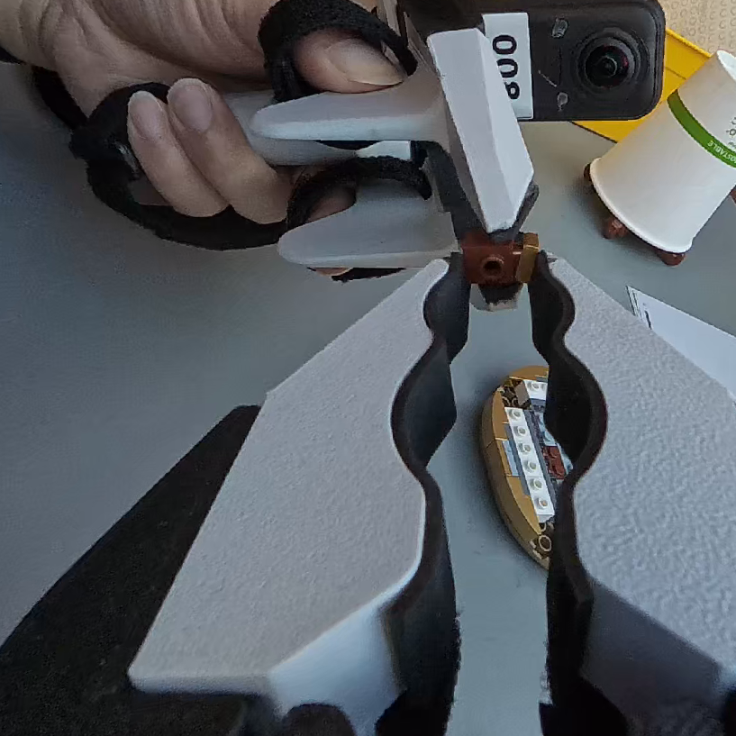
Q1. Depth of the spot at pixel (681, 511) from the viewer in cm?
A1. 7.5

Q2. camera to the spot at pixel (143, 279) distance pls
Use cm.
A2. 28.1

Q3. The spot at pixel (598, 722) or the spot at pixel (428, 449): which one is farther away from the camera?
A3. spot at pixel (598, 722)

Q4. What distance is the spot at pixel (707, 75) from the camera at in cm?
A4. 40.2

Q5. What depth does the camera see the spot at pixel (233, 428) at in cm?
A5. 9.7

